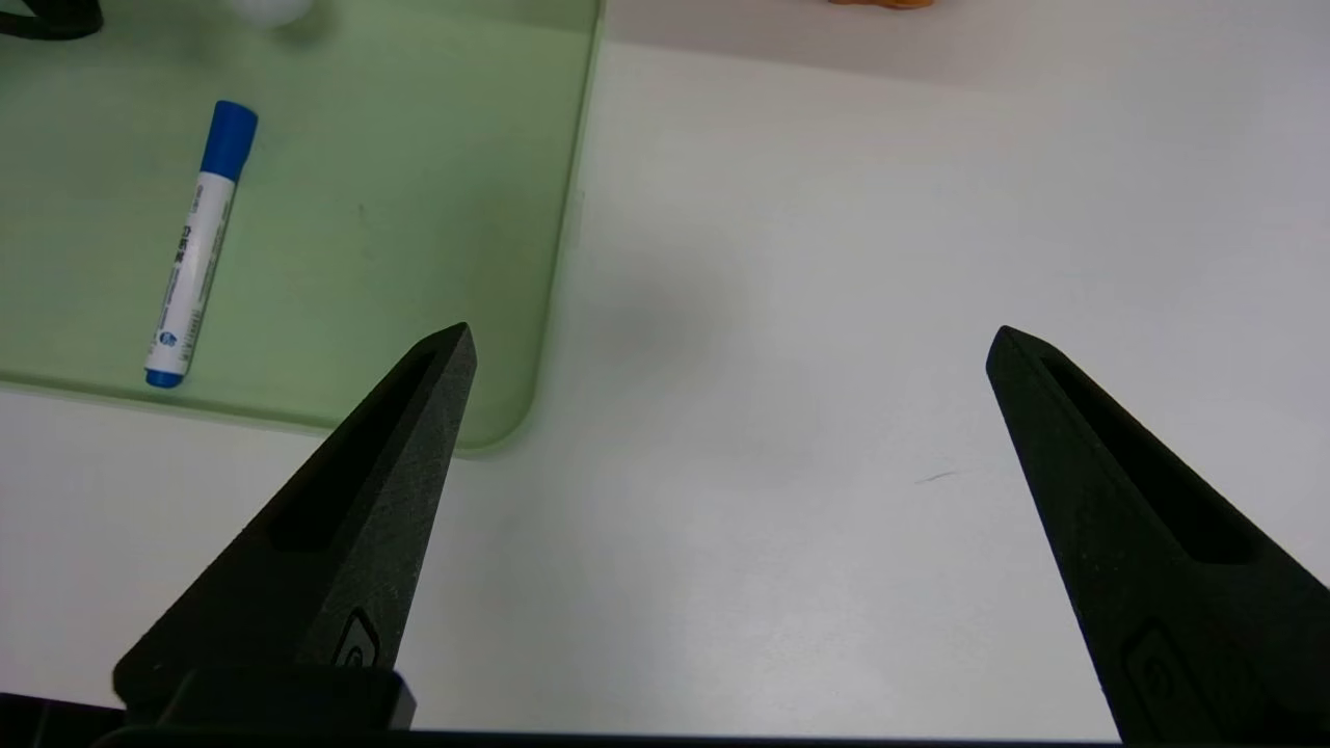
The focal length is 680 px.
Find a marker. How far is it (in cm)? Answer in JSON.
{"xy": [233, 117], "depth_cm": 33.4}
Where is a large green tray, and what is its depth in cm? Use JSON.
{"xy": [413, 95], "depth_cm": 35.2}
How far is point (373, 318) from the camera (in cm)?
33.8
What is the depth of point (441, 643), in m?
0.323
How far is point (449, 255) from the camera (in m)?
0.342
